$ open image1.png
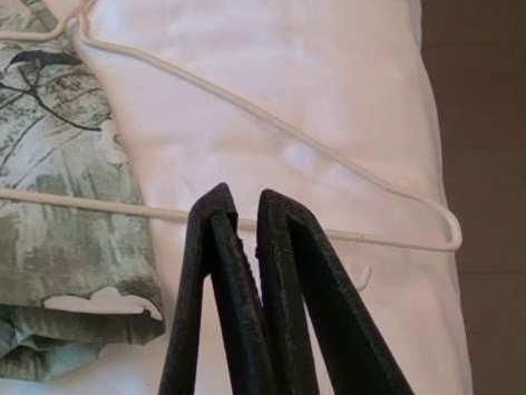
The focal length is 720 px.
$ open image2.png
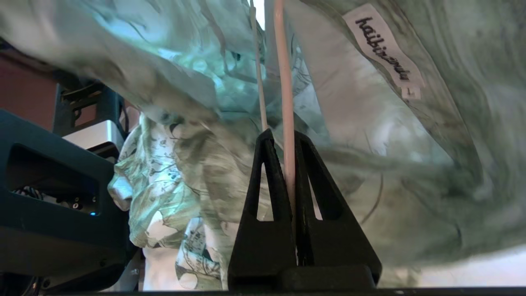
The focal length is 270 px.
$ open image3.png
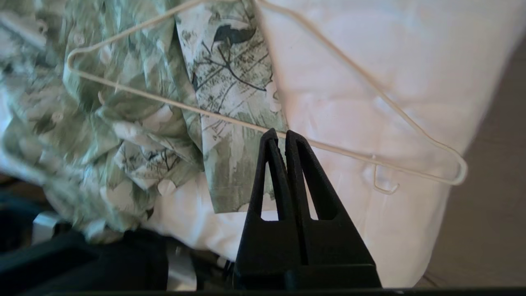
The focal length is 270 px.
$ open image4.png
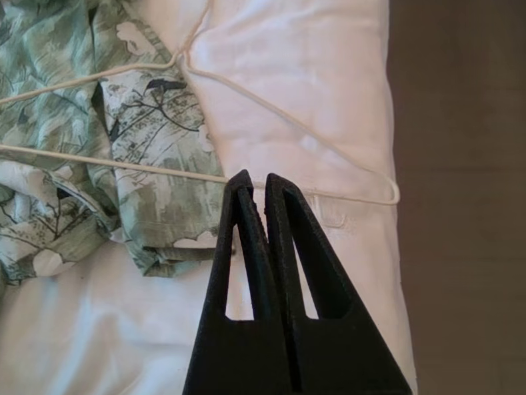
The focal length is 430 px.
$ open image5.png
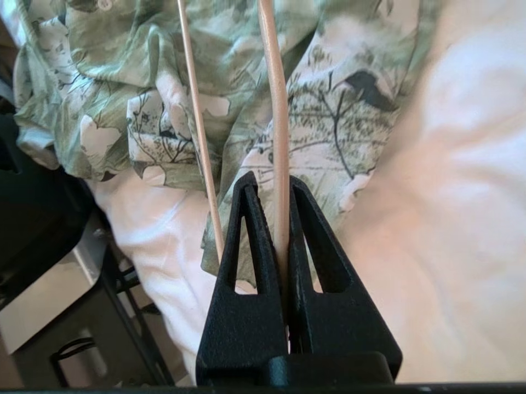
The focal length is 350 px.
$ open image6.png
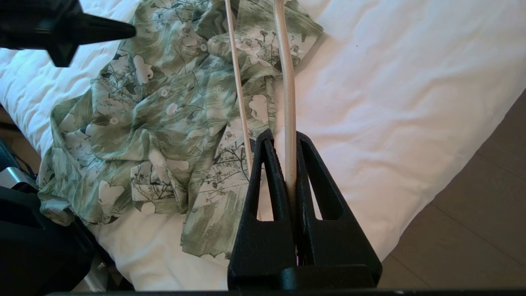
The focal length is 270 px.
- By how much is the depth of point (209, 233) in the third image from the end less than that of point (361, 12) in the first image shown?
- 0.094 m
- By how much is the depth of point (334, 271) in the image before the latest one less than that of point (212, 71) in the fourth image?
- 0.297 m
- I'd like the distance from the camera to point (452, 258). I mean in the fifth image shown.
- 0.222 m
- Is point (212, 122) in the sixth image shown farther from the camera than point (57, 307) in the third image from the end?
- yes
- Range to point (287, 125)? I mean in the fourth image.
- 0.379 m
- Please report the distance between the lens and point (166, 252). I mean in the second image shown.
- 0.364 m
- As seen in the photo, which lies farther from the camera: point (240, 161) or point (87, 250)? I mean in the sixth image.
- point (87, 250)
